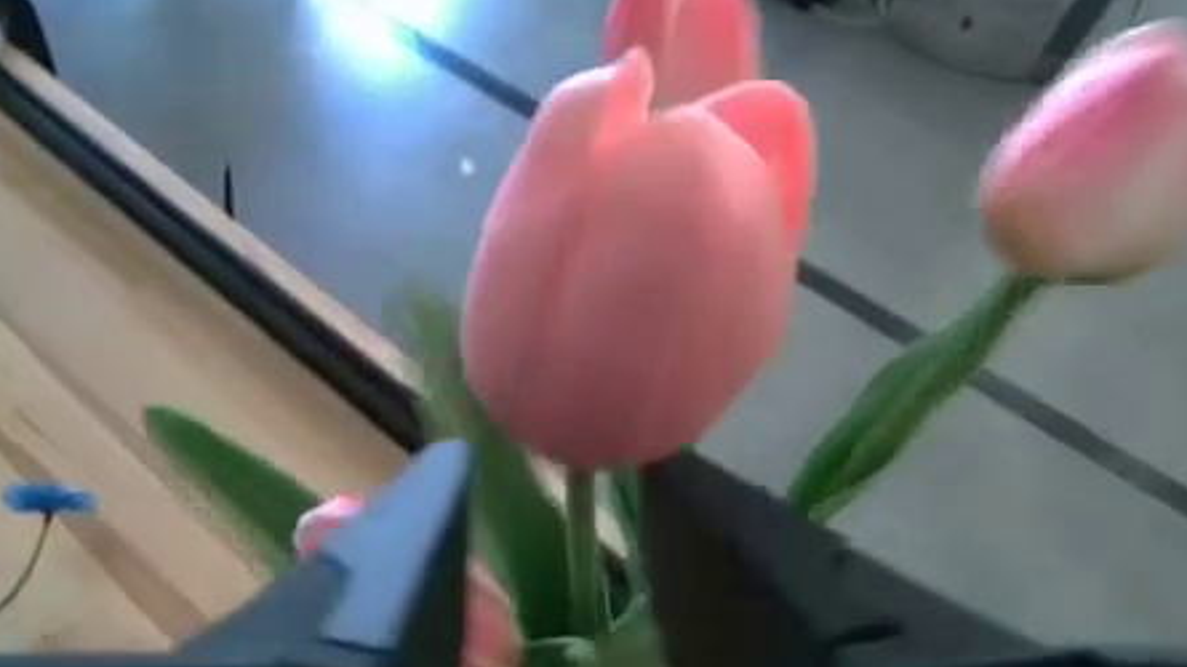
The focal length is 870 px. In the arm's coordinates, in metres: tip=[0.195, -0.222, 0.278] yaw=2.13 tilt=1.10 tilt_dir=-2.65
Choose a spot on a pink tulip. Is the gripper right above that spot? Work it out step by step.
Pink tulip: at (641, 260)
Where the gripper would land: (569, 476)
Offset right in the picture ~ -0.001 m
Offset up in the picture ~ -0.001 m
Picture right, in the arm's axes = (cos(yaw), sin(yaw)) = (cos(2.13), sin(2.13)) = (-0.531, 0.848)
Picture up, in the arm's axes = (-sin(yaw), cos(yaw)) = (-0.848, -0.531)
Move = offset right * picture right + offset up * picture up = -0.001 * (-0.531, 0.848) + (-0.001) * (-0.848, -0.531) = (0.001, 0.000) m
Target = tip + move = (0.195, -0.222) + (0.001, 0.000) = (0.196, -0.222) m
Distance to move = sqrt(0.001**2 + 0.000**2) = 0.001 m
Lined up (within 0.02 m)? 0.001 < 0.02, so yes
